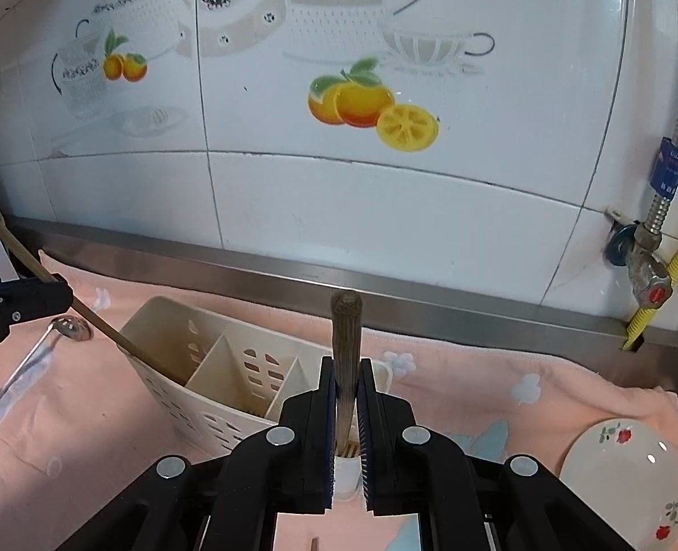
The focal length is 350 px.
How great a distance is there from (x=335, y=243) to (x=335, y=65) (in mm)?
158

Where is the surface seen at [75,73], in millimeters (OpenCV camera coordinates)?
(-290, -223, 256)

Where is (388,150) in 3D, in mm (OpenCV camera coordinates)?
(37, -96, 255)

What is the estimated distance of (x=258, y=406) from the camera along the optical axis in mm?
298

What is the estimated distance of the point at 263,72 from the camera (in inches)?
9.30

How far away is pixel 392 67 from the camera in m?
0.21

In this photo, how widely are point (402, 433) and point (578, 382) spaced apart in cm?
32.3

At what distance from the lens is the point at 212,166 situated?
0.984 feet

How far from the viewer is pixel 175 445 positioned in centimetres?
29.4

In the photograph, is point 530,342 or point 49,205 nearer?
point 530,342

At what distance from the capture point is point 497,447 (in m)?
0.30

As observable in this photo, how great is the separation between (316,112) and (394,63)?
0.07m

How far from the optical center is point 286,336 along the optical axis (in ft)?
0.78

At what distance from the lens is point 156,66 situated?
245 mm

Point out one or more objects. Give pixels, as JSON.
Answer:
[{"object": "white flowered plate", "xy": [634, 481]}]

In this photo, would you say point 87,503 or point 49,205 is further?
point 49,205

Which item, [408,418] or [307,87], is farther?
[307,87]

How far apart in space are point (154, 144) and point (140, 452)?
1.015 feet
